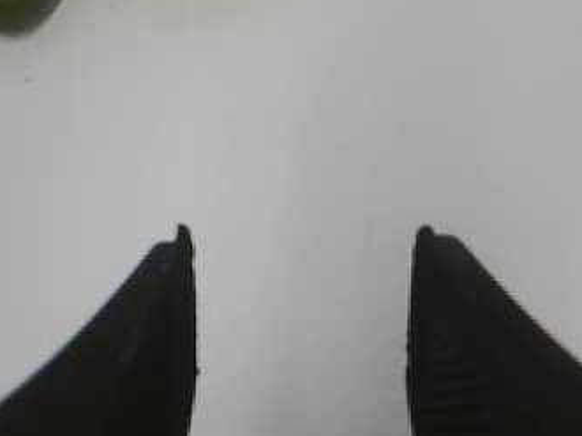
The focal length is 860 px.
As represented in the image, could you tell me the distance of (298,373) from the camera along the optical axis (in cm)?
33.8

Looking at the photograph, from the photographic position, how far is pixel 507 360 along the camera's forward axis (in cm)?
8.8

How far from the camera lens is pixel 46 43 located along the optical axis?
1.340 feet

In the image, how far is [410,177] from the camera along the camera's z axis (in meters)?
0.379

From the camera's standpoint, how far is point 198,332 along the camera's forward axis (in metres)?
0.344

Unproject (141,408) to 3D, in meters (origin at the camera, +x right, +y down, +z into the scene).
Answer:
(-0.015, 0.019, 0.090)

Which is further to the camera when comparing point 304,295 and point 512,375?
point 304,295

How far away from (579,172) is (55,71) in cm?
24.3

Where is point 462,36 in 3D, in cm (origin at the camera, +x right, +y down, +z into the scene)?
(8.5, -8.9, 41.8)

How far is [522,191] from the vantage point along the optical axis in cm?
37.7

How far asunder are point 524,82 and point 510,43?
0.079 feet

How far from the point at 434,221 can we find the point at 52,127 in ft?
0.569

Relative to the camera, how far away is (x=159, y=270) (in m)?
0.108

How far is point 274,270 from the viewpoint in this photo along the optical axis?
35.7 centimetres

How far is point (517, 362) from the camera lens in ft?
0.287

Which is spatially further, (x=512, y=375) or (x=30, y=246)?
(x=30, y=246)

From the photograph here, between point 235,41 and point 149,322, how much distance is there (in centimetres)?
33.2

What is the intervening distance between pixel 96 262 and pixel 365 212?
113 mm

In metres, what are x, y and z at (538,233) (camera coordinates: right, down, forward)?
(0.105, 0.007, 0.368)

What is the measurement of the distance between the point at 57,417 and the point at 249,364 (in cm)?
26.2
